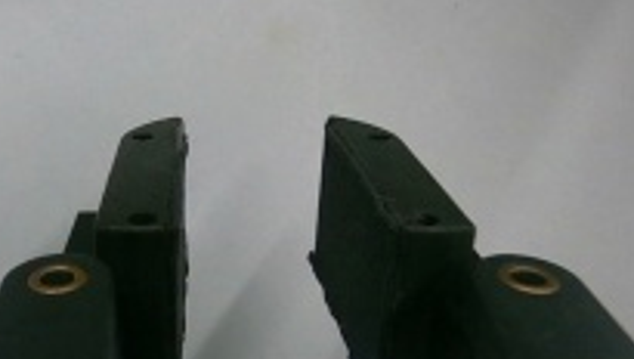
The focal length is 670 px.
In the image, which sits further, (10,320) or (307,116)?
(307,116)

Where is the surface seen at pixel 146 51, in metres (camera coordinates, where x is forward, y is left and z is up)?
(0.160, 0.042, 0.031)

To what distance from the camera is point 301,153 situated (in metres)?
0.16

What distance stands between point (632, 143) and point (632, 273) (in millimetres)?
40

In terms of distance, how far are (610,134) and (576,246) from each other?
40mm

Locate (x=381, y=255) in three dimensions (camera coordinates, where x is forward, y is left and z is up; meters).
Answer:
(0.082, -0.007, -0.009)

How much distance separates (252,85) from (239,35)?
1.6 cm

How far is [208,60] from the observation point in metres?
0.16

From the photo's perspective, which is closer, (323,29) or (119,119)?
(119,119)

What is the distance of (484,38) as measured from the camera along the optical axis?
0.639ft

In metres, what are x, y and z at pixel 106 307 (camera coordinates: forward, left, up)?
(0.067, 0.022, -0.013)

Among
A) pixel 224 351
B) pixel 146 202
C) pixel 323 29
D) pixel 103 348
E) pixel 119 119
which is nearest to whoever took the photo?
pixel 103 348

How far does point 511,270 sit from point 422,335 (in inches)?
0.51

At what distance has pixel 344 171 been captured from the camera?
0.10 metres

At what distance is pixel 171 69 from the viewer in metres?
0.16

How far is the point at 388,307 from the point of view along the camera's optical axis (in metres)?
0.08

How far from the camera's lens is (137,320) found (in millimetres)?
77

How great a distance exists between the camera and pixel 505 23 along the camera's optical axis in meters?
0.20

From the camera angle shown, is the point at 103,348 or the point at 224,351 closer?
the point at 103,348

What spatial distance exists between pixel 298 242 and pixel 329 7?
0.243 ft

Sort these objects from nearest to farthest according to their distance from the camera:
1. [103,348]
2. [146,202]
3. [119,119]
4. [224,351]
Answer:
[103,348]
[146,202]
[224,351]
[119,119]

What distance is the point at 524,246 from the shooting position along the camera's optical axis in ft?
0.52

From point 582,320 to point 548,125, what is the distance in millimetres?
118
